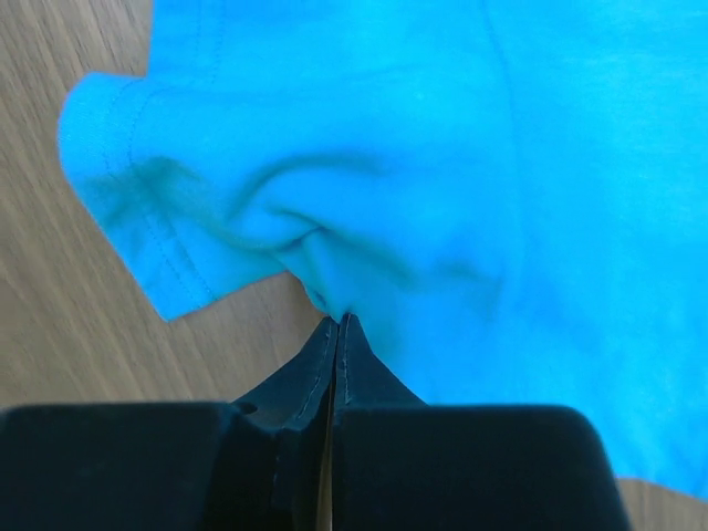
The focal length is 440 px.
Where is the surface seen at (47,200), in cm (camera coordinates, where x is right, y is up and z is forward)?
(-10.5, 2.3, 14.7)

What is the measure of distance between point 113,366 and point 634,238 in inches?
7.99

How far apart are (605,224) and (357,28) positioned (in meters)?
0.106

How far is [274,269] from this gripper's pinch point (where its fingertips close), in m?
0.031

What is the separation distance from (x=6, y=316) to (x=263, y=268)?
0.331 ft

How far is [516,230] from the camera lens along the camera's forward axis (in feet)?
0.487

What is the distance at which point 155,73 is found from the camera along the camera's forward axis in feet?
0.424

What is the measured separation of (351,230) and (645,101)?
0.104 meters

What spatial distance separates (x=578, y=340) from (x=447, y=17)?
4.94 inches

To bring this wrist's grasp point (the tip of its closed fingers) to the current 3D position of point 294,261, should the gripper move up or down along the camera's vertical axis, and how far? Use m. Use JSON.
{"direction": "up", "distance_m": 0.022}

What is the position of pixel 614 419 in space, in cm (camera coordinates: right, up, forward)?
(11.1, -6.5, 18.7)

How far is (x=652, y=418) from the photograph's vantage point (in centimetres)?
18.8

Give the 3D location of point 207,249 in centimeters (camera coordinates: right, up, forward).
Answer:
(-5.0, 0.6, 14.6)

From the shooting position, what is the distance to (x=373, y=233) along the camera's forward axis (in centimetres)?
13.6

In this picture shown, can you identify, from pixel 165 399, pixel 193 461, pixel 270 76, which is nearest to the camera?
pixel 193 461

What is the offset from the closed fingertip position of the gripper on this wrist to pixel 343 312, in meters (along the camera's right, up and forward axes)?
(0.001, 0.004, 0.004)

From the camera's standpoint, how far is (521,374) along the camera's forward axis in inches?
6.88

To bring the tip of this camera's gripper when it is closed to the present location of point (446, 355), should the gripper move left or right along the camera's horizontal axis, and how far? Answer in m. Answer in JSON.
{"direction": "right", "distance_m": 0.040}

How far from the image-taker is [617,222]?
153 mm

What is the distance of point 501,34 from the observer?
0.131 metres

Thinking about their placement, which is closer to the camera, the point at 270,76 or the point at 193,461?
the point at 193,461

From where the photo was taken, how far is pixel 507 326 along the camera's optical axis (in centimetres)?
16.5

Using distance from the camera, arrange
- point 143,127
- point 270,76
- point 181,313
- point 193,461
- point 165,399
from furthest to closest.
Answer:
point 165,399, point 181,313, point 270,76, point 143,127, point 193,461

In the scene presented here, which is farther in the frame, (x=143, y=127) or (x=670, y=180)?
(x=670, y=180)

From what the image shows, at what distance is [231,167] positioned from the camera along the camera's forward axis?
115 mm

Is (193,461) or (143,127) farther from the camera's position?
(143,127)

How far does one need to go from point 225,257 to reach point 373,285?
5.1 centimetres
